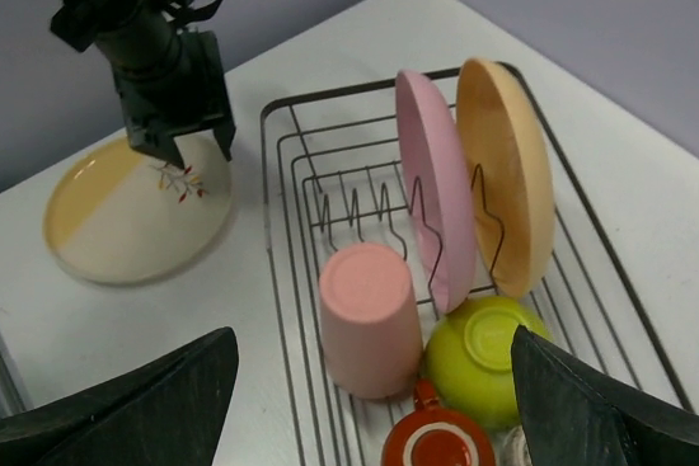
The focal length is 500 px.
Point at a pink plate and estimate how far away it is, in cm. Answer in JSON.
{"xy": [432, 154], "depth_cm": 31.5}
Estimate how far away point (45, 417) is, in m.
0.082
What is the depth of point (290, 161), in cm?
58.0
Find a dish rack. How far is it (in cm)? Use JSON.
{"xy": [331, 151], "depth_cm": 58.3}
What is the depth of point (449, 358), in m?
0.386
